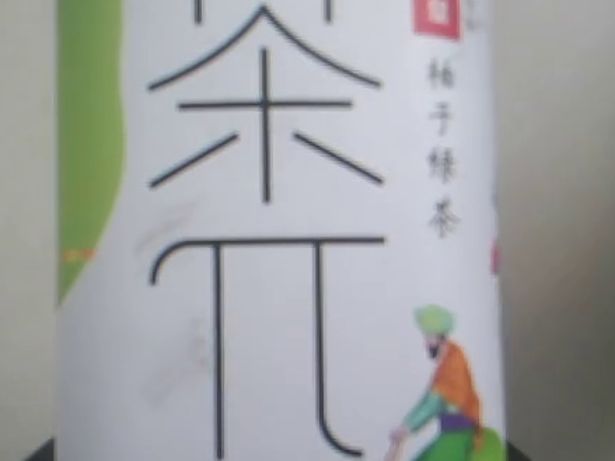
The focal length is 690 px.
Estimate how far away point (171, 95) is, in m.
0.08
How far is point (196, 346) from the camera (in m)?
0.08
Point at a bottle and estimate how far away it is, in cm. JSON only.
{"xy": [280, 456], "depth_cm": 7.8}
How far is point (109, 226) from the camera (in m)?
0.08
